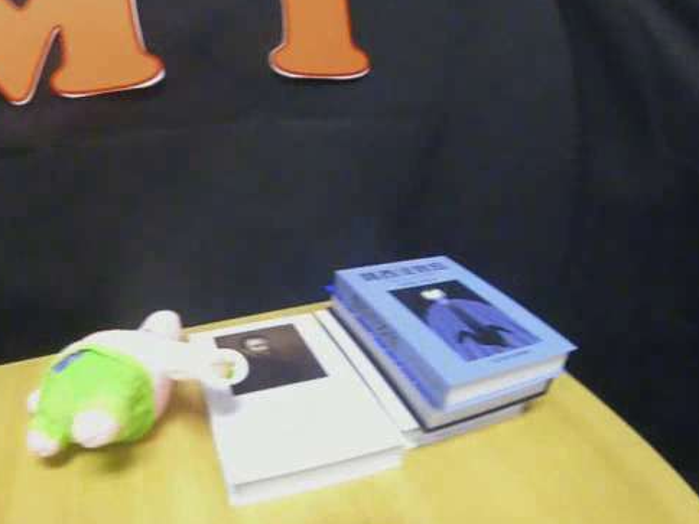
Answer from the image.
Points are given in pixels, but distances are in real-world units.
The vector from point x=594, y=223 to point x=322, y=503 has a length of 84.0 cm.
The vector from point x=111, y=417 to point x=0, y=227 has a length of 43.4 cm.
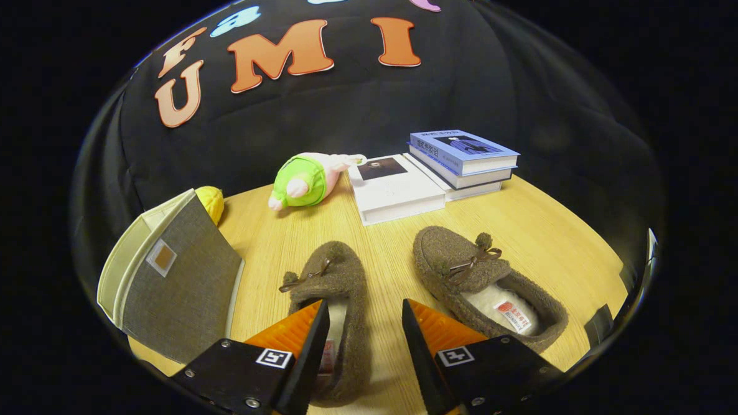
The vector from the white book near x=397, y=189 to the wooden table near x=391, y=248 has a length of 14.8 cm.
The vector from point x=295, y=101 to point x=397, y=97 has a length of 35.6 cm.
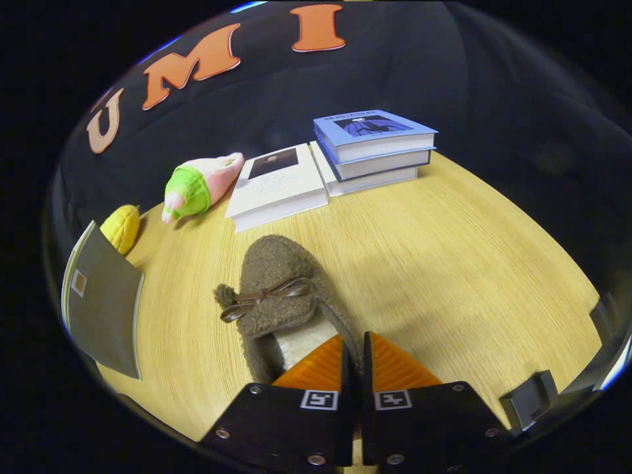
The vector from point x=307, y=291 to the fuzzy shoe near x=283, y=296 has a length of 1.8 cm.
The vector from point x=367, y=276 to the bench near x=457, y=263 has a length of 10.4 cm.
